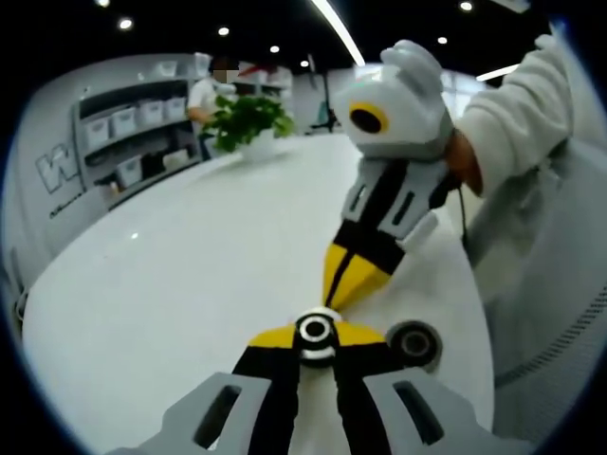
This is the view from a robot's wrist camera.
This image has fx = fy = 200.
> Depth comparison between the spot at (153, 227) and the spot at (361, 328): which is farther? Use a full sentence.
When the spot at (153, 227) and the spot at (361, 328) are compared by camera distance, the farther is the spot at (153, 227).
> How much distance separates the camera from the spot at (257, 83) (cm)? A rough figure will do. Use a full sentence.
Measured from the camera, the spot at (257, 83) is 264 centimeters away.
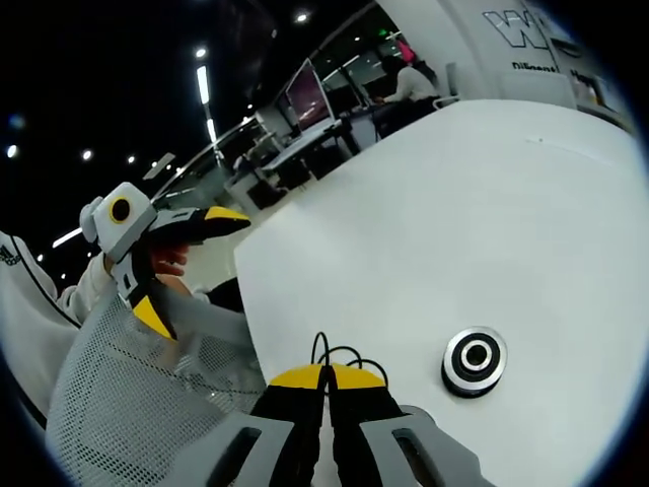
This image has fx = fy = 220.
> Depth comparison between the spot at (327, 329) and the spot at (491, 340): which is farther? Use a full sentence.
When the spot at (327, 329) and the spot at (491, 340) are compared by camera distance, the farther is the spot at (327, 329).
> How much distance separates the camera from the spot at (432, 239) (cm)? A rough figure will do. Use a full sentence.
Measured from the camera, the spot at (432, 239) is 20 centimeters away.
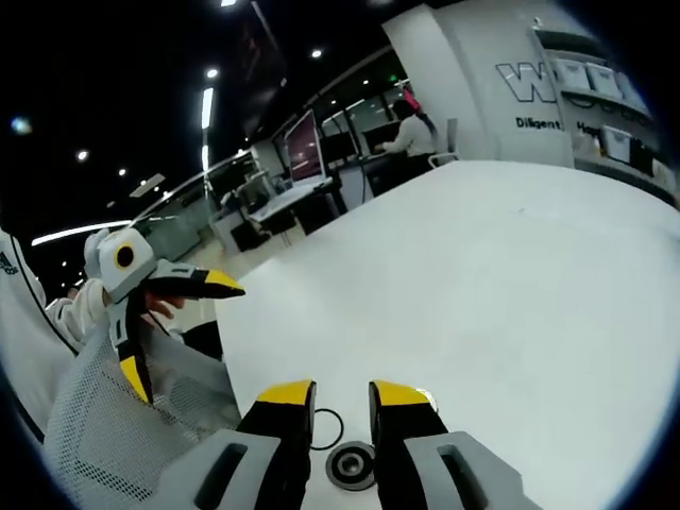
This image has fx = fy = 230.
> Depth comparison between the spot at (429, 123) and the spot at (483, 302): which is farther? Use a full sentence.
When the spot at (429, 123) and the spot at (483, 302) are compared by camera distance, the farther is the spot at (429, 123).
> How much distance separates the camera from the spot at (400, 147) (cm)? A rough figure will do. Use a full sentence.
Measured from the camera, the spot at (400, 147) is 182 centimeters away.
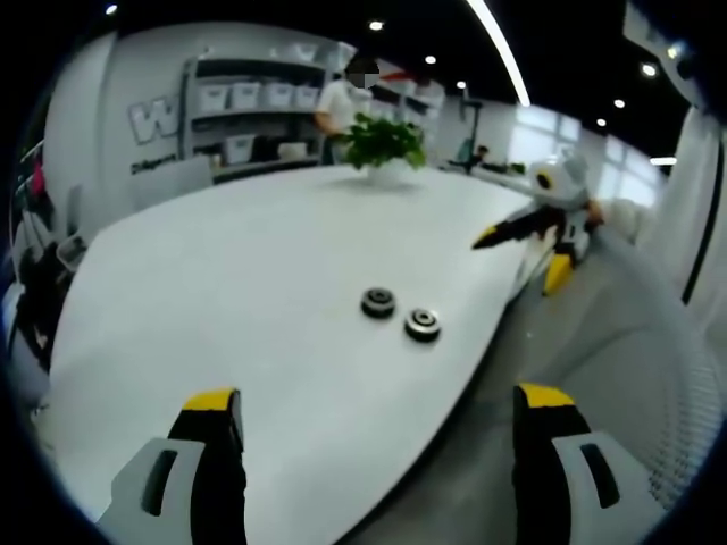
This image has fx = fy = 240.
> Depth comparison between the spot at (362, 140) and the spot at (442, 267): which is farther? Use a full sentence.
When the spot at (362, 140) and the spot at (442, 267) are compared by camera distance, the farther is the spot at (362, 140).
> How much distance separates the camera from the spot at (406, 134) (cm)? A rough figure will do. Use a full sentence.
Measured from the camera, the spot at (406, 134) is 78 centimeters away.
